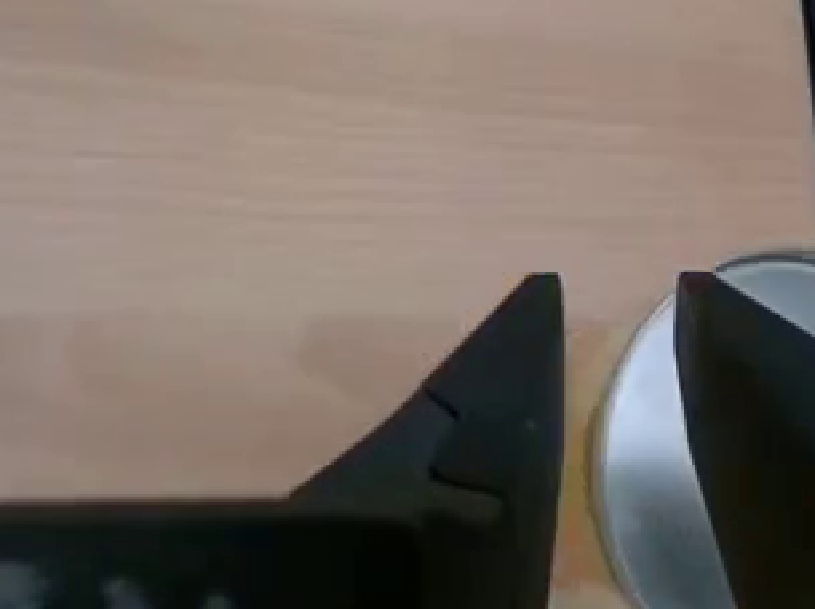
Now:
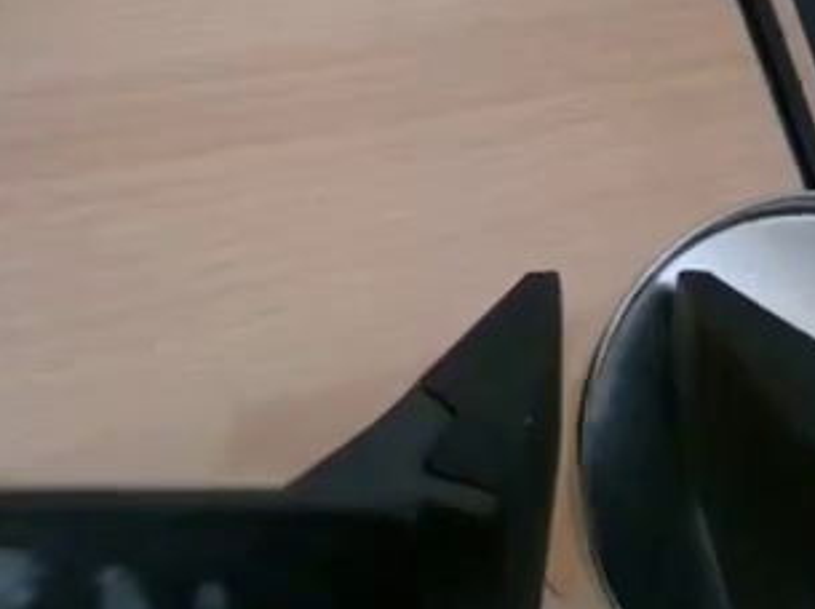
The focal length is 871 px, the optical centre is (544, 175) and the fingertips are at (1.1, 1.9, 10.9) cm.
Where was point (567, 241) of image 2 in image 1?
[613, 249]
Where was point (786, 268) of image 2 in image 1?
[783, 304]
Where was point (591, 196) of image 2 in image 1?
[642, 215]
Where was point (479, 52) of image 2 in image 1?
[580, 70]
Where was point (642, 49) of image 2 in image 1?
[717, 102]
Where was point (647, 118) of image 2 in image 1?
[704, 163]
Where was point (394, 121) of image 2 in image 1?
[496, 110]
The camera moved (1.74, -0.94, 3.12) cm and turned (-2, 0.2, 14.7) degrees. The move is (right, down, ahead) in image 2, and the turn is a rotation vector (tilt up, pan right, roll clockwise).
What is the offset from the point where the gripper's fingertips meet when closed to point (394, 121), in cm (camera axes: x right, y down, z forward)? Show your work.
Same point in image 1: (496, 110)
Lens distortion: small
With the camera's turn undone = (496, 110) rotated by (2, -0.2, -14.7) degrees = (474, 94)
Shift in x = 474 - 394 = 80 px
Pixels from centre = 474 - 544 = -70 px
Depth = (focal length * move right - pixels from centre * move ahead) / shift = (871 * 1.74 - (-70) * 3.12) / 80 = (1515.54 - (-218.4)) / 80 = 1733.94 / 80 = 21.7 cm
Right of the camera = (x - centre x) * depth / focal length = (394 - 544) * 21.7 / 871 = -3.7 cm
Down from the camera = (y - centre y) * depth / focal length = (121 - 175) * 21.7 / 871 = -1.3 cm
Offset = (right, down, depth) - fingertips = (-3.7, -1.3, 21.7) - (1.1, 1.9, 10.9) = (-4.8, -3.2, 10.8) cm
Between the fingers? no
